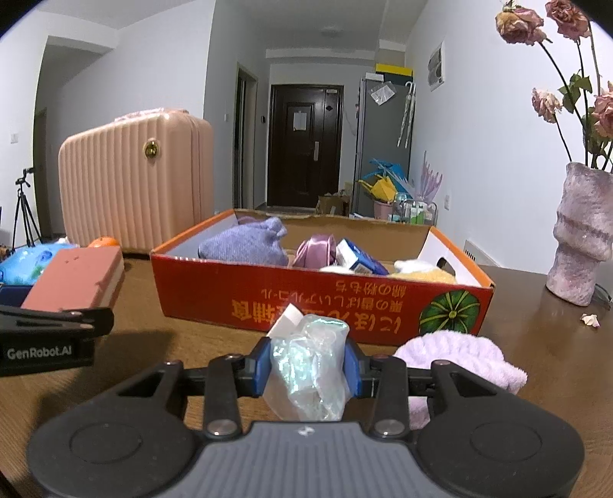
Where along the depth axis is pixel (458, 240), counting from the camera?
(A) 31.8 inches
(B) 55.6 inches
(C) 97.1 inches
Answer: B
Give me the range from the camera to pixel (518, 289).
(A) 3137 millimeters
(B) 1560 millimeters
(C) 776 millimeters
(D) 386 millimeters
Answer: D
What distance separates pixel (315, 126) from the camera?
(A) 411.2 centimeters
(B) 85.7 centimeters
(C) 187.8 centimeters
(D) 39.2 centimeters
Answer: A
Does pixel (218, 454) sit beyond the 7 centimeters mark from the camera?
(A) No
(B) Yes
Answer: A
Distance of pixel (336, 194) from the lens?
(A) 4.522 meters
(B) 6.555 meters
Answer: A
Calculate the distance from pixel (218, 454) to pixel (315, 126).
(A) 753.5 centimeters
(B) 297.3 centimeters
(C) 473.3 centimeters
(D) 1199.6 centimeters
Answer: C
